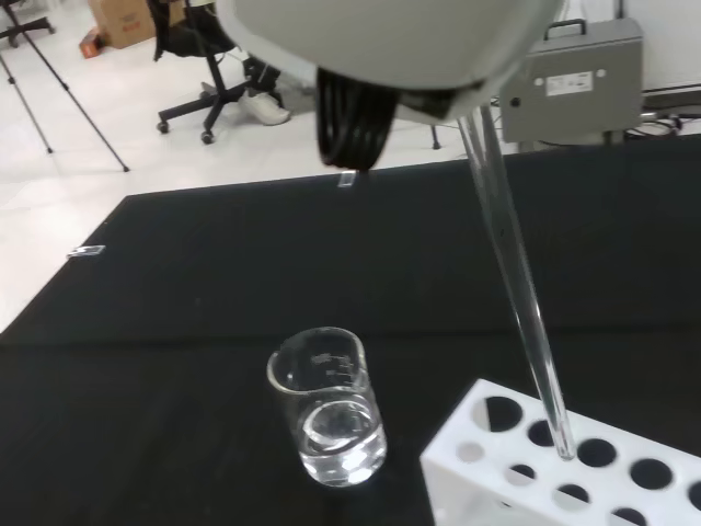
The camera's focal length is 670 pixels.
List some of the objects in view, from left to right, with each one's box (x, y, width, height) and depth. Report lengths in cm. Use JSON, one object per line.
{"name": "cardboard box", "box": [79, 27, 25, 32], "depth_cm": 476.8}
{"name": "black office chair", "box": [147, 0, 101, 145], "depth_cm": 298.9}
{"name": "clear glass beaker", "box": [267, 328, 120, 159], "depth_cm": 50.3}
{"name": "white test tube rack", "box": [421, 380, 280, 146], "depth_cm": 37.6}
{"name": "gray metal box", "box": [499, 19, 144, 123], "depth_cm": 233.0}

